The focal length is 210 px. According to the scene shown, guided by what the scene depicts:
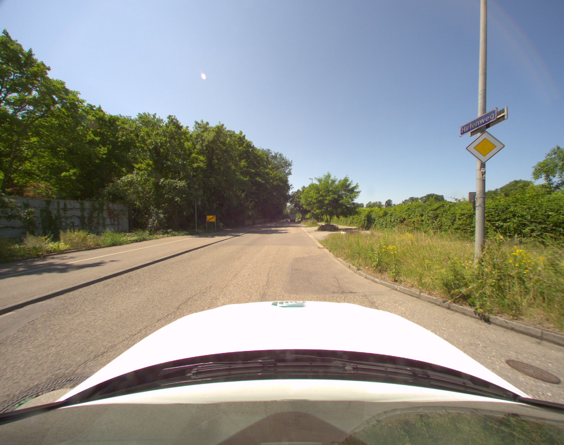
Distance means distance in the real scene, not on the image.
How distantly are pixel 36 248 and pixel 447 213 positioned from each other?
1880 centimetres

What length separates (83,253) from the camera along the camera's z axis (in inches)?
327

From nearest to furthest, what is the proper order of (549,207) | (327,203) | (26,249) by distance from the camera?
(549,207) < (26,249) < (327,203)

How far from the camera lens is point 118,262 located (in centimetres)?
678

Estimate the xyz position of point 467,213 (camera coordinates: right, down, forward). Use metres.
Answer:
(8.87, -0.39, 10.28)

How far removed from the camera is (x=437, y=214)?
1263 cm

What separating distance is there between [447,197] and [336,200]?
31.6ft

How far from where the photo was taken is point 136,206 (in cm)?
1962

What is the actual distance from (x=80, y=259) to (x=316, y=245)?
32.7ft

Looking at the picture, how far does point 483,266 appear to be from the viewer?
3.44m

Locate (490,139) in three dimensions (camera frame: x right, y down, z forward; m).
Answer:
(3.69, -1.46, 3.81)

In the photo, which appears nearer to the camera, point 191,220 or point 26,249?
point 26,249

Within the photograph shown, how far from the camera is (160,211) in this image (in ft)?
57.4

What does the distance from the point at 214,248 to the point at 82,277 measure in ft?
19.1

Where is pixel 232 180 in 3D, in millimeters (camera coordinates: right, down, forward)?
(-6209, -4688, 24528)

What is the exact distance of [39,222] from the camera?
492 inches

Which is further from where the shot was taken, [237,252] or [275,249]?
[275,249]

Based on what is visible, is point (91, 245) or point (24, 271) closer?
point (24, 271)

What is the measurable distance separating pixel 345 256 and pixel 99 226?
59.4 ft

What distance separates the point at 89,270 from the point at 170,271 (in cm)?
200

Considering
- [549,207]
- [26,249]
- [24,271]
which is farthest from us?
[26,249]

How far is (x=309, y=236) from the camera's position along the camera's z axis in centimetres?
1947

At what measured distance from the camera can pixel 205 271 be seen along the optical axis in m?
5.87
